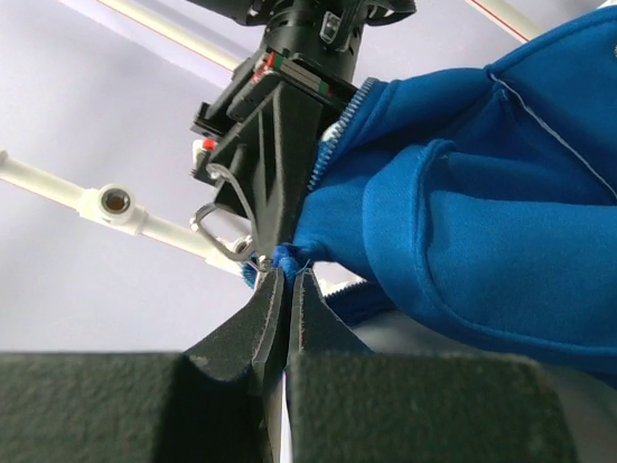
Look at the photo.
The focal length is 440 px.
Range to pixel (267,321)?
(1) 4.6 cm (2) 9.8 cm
(2) 9.8 cm
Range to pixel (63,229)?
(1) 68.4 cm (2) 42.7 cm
(1) 68.4 cm
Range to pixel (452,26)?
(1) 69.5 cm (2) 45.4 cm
(1) 69.5 cm
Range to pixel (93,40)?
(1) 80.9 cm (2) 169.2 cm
(1) 80.9 cm
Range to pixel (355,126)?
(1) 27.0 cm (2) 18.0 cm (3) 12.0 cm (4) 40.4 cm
(2) 18.0 cm
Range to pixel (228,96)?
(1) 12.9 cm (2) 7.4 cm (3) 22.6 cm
(3) 22.6 cm
